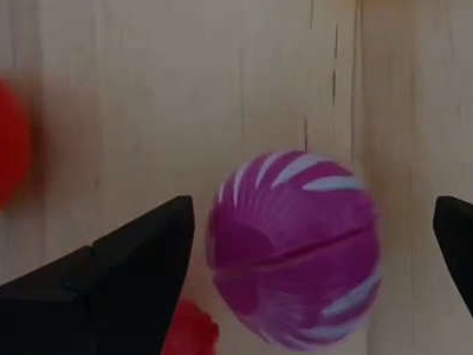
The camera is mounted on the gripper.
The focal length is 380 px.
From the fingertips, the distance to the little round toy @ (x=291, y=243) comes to 2 centimetres.
